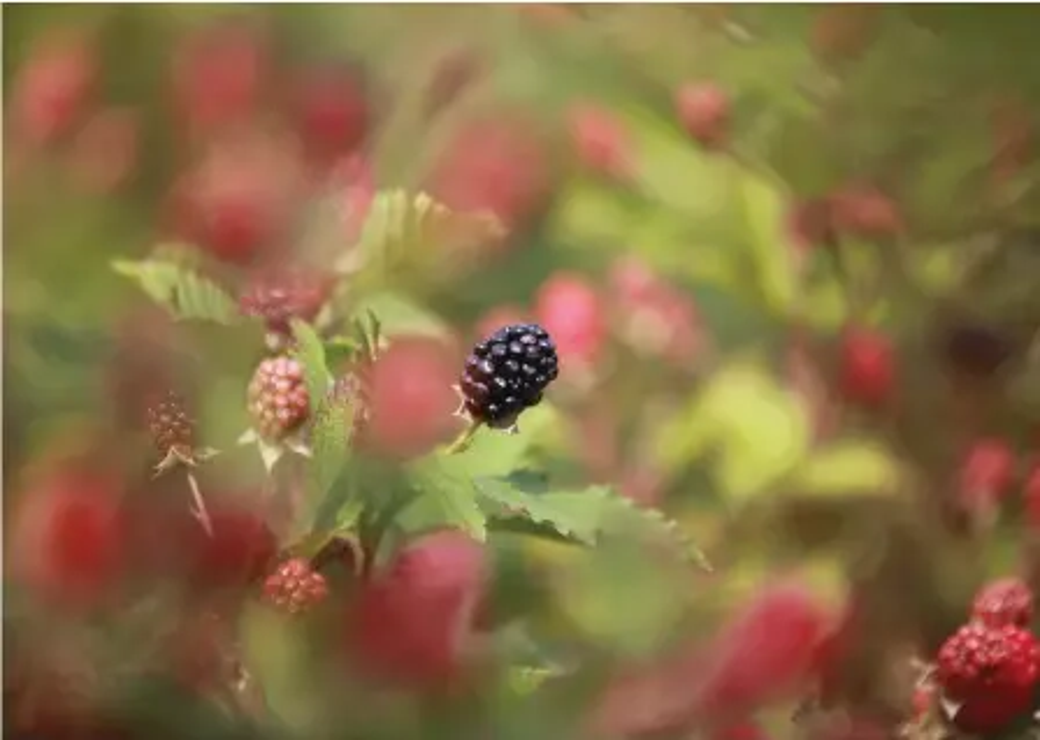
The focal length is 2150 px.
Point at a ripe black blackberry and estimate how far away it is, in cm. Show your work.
Location: (509, 374)
Edge pixels: (474, 418), (544, 330)
Size in pixels = sqrt((544 - 474)^2 + (418 - 330)^2) = 112 px
True size: about 1.8 cm
Depth = focal length * true size / size in pixels = 2150 * 1.8 / 112 = 34.6 cm
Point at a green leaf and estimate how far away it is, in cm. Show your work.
Location: (583, 513)
Edge pixels: (477, 485), (702, 553)
Size in pixels = sqrt((702 - 477)^2 + (553 - 485)^2) = 235 px
True size: about 3.9 cm
Depth = focal length * true size / size in pixels = 2150 * 3.9 / 235 = 35.7 cm
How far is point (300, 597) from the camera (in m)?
0.353
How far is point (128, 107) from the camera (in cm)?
35.8
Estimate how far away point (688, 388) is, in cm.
35.8
